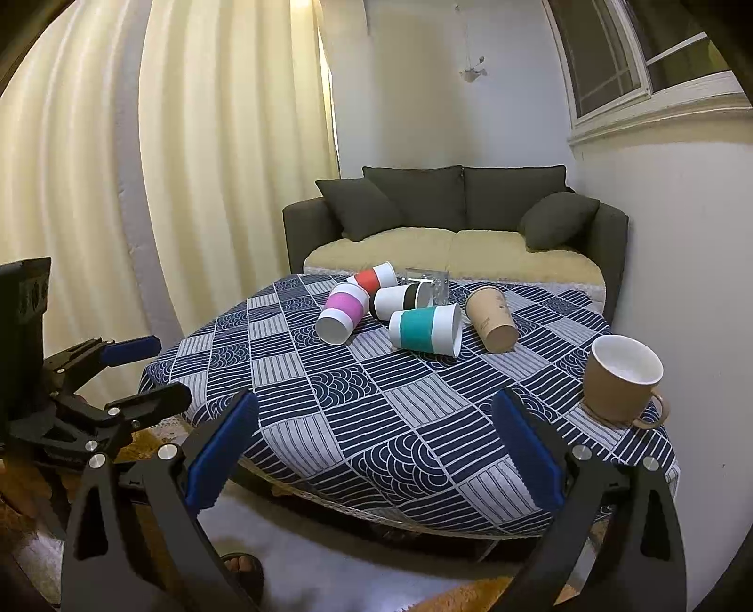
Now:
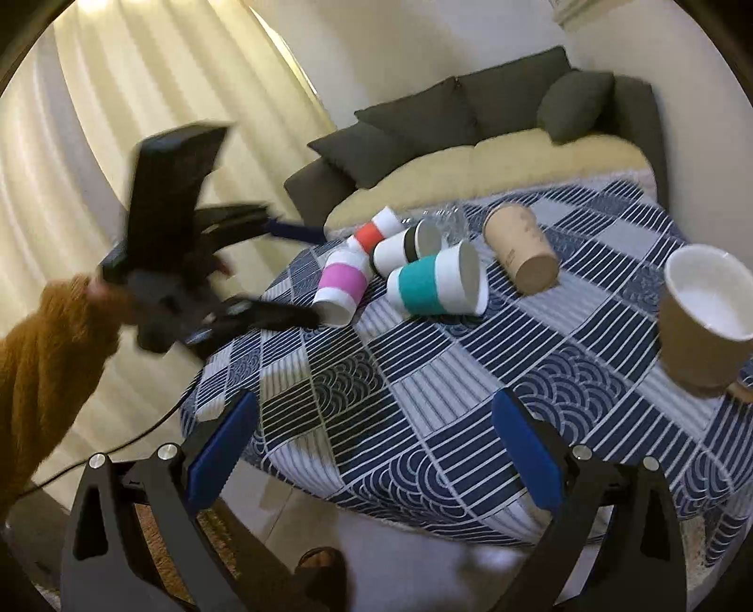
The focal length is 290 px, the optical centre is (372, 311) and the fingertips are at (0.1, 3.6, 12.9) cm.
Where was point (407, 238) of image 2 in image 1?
[408, 291]
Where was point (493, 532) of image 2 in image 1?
[461, 503]
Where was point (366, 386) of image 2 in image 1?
[362, 390]
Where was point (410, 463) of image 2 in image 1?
[405, 442]
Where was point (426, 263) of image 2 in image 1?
[426, 312]
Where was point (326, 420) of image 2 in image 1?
[325, 409]
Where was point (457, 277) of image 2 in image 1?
[449, 327]
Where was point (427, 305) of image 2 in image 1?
[418, 343]
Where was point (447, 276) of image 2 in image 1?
[442, 325]
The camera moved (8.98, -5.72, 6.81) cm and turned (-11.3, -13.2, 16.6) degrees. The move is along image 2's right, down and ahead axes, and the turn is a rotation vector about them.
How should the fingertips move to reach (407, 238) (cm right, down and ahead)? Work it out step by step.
Match in image 1: (408, 291)
Lens distortion: small
Corrected for the turn = (408, 291) rotated by (11.3, 13.2, -16.6) degrees = (464, 209)
Disparity in x = 464 - 407 = 57 px
Pixels from centre = 464 - 372 = 92 px
Depth = (focal length * move right - pixels from centre * move ahead) / disparity = (290 * 8.98 - 92 * 6.81) / 57 = (2604.2 - 626.52) / 57 = 1977.68 / 57 = 34.7 cm
Right of the camera: about 4.2 cm
Down from the camera: about -8.9 cm
From the fingertips = (right, down, depth) - fingertips = (4.2, -8.9, 34.7) - (0.1, 3.6, 12.9) = (4.1, -12.5, 21.8) cm
Would closing now pinch that exact spot? no
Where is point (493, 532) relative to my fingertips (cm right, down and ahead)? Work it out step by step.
Match in image 1: (461, 503)
Lens distortion: too large to triangulate
Depth: about 14.3 cm
Right of the camera: about 8.4 cm
Down from the camera: about 15.2 cm
From the fingertips = (right, down, depth) - fingertips = (8.4, 15.2, 14.3) - (0.1, 3.6, 12.9) = (8.3, 11.6, 1.4) cm
Would closing now pinch that exact spot? no
